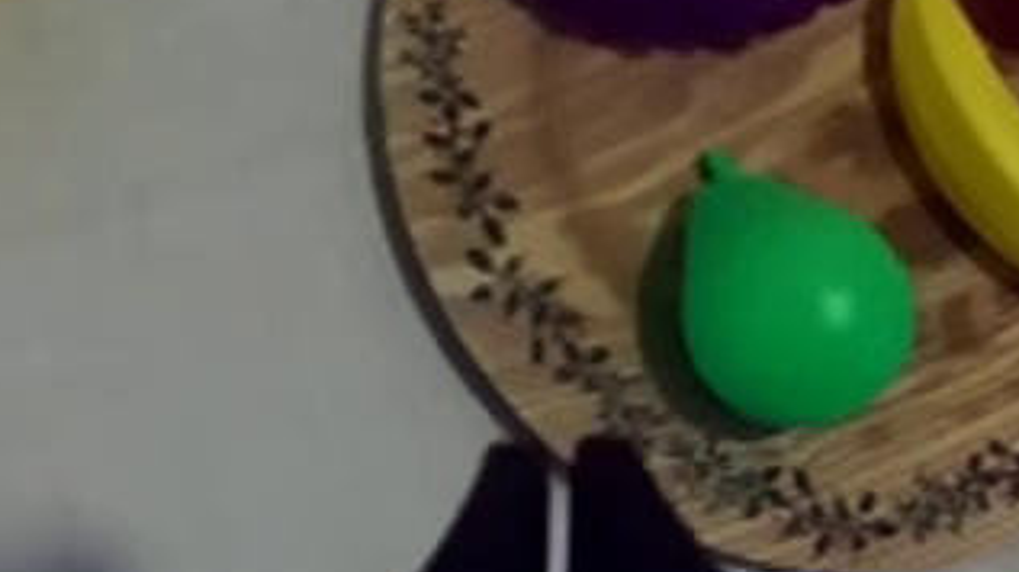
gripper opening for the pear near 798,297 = 0.076 meters
